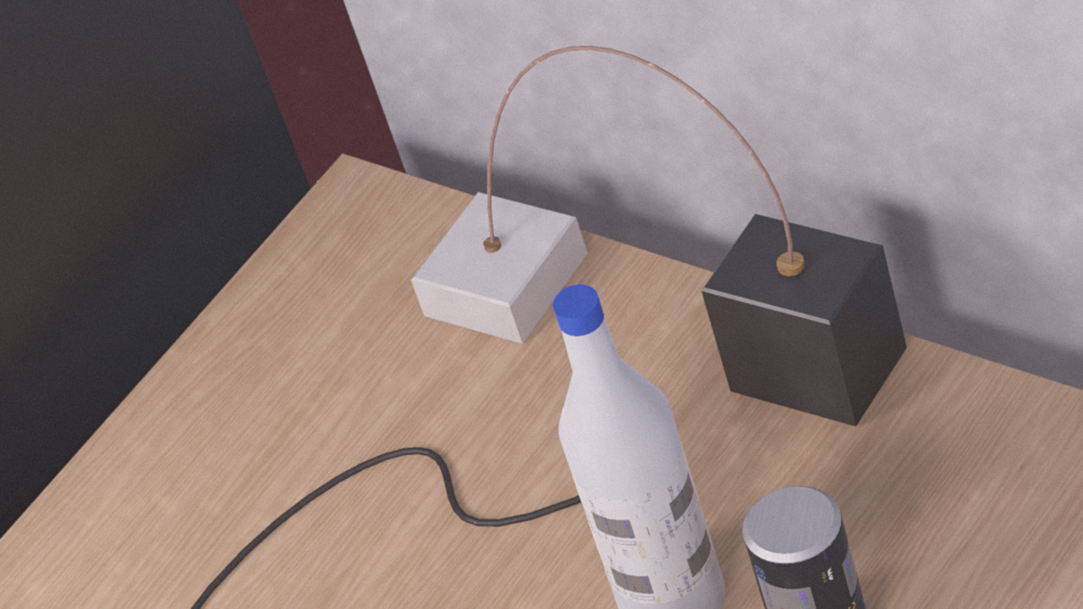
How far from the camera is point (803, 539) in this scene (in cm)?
229.5

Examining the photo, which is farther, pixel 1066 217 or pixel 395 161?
pixel 395 161

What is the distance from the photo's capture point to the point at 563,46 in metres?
2.69

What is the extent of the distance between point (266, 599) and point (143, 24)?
1.581 ft

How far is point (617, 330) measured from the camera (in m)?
2.64

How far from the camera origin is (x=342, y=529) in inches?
101.04

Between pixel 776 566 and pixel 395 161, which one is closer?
pixel 776 566

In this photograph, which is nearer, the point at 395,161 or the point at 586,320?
the point at 586,320

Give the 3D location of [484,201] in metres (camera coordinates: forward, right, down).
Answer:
(2.712, -0.044, -0.079)

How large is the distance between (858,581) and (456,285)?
17.95 inches

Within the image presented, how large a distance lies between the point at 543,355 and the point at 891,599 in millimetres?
376

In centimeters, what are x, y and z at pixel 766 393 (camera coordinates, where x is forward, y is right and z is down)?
(254.6, 16.3, 6.5)

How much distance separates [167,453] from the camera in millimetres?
2664

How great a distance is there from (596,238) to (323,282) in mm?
219

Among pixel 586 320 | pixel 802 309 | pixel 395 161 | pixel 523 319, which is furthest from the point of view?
pixel 395 161

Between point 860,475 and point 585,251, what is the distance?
13.07 inches

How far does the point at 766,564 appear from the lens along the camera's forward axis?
2299 millimetres

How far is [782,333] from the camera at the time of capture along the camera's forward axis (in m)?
2.48

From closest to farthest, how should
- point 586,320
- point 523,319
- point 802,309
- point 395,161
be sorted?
1. point 586,320
2. point 802,309
3. point 523,319
4. point 395,161

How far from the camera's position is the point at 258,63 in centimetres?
285.1

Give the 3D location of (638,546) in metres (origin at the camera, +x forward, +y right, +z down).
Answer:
(2.352, 0.065, 0.163)

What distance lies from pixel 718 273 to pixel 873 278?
11.0 centimetres

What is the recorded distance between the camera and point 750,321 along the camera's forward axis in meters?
2.49
